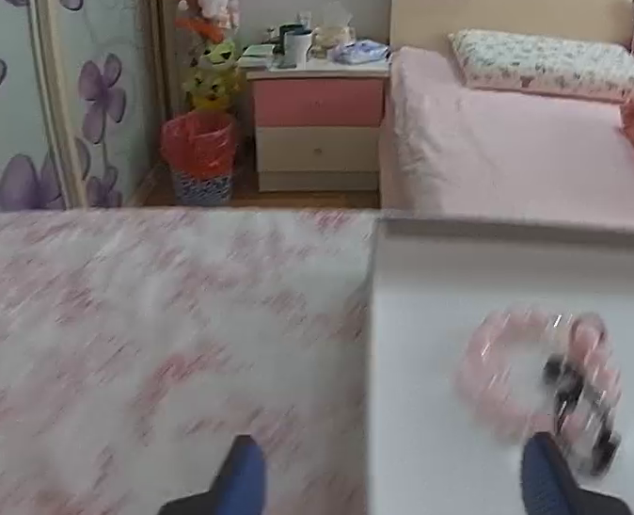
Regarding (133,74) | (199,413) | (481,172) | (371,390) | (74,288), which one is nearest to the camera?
(371,390)

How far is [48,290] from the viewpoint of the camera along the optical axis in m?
0.337

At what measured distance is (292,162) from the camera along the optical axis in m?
1.992

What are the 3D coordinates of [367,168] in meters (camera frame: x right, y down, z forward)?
(0.169, -0.305, 1.971)

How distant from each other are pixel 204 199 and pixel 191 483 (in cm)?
179.3

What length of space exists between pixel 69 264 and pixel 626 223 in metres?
1.005

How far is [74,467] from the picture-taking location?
22.4 centimetres

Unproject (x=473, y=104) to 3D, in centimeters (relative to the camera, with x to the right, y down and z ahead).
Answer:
(42.4, -43.0, 152.9)

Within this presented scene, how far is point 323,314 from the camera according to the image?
309 mm

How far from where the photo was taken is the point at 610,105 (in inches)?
62.34

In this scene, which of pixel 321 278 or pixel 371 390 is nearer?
pixel 371 390

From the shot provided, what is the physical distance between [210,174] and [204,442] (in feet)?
5.686

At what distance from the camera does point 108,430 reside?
24.3cm

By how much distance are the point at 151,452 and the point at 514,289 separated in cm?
21.4

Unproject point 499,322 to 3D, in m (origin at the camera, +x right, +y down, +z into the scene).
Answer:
(0.093, 0.033, 0.282)

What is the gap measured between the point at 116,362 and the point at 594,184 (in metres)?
1.125

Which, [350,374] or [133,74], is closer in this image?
[350,374]

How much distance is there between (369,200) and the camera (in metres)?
1.947

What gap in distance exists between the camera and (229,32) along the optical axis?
1951 millimetres

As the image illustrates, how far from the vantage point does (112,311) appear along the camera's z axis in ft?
1.044

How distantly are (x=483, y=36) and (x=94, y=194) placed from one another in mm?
1362

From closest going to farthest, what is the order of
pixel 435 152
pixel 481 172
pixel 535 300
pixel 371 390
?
pixel 371 390 → pixel 535 300 → pixel 481 172 → pixel 435 152
